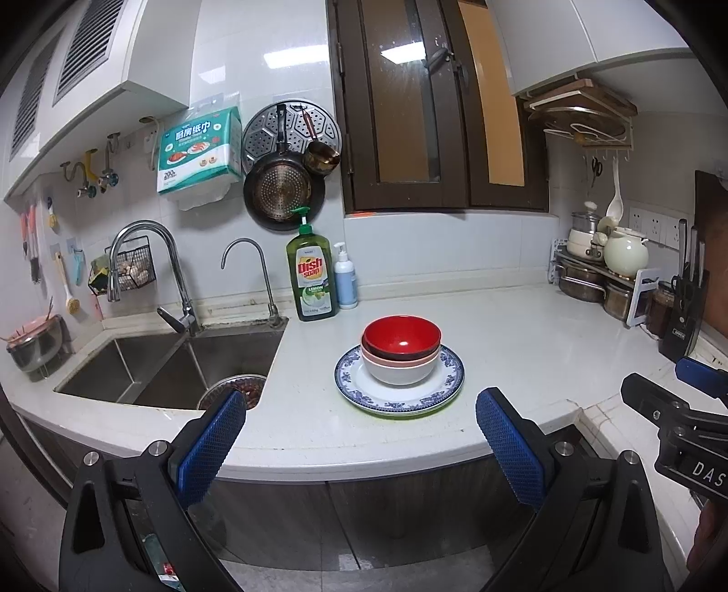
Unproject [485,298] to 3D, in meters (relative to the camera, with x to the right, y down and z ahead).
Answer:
(0.362, -0.031, 0.757)

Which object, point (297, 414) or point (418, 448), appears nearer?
point (418, 448)

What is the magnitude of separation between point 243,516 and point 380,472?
0.945 feet

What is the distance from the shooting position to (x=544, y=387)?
1.251 ft

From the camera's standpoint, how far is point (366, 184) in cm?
74.7

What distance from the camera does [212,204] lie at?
2.232 ft

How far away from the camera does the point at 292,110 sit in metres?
0.591

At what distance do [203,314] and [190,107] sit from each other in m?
0.659

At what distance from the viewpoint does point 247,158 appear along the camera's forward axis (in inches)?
25.00

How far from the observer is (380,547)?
19.13 inches

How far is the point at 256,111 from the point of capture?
0.588 m

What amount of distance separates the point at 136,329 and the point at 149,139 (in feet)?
2.136

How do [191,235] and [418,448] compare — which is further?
[191,235]

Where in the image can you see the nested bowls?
[401,352]

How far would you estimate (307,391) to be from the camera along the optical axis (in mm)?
449

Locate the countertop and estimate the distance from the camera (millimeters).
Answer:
[523, 346], 504 millimeters

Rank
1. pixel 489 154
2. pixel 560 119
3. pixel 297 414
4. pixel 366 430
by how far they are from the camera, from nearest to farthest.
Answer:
pixel 366 430 < pixel 297 414 < pixel 560 119 < pixel 489 154

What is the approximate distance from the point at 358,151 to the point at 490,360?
0.645 metres

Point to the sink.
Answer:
[150,364]

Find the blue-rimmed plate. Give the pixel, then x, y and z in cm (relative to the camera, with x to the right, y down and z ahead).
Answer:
(448, 381), at (13.6, 11.3, 40.8)

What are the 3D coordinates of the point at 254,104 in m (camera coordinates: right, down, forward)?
(-0.296, -0.567, 0.578)
